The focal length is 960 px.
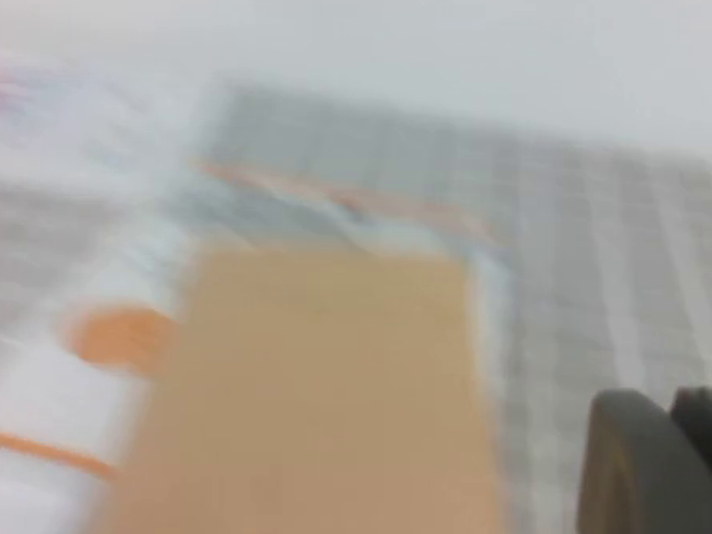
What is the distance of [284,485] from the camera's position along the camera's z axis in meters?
0.34

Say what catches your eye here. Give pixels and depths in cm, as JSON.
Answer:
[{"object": "brown notebook", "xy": [308, 400], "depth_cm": 37.9}]

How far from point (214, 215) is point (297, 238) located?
53 millimetres

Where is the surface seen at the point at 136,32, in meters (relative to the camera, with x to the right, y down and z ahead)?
(-0.176, -0.187, 0.765)

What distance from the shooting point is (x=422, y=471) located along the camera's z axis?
0.35 m

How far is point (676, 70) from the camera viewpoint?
72.3cm

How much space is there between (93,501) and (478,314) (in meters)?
0.19

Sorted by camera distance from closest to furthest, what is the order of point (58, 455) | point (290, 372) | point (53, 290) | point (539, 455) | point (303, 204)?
point (58, 455) < point (290, 372) < point (539, 455) < point (53, 290) < point (303, 204)

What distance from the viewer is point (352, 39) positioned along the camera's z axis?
742 millimetres

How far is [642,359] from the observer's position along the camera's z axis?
521 millimetres

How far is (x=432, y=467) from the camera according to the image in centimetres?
35.3

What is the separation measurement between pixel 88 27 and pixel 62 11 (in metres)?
0.02

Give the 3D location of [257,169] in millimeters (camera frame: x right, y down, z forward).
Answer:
(-67, -66, 647)

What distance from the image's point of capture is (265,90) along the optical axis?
765 mm

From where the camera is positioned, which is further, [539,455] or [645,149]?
[645,149]

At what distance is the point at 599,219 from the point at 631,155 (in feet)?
0.39

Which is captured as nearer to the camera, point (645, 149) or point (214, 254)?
point (214, 254)

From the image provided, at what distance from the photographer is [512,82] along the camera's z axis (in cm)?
74.4
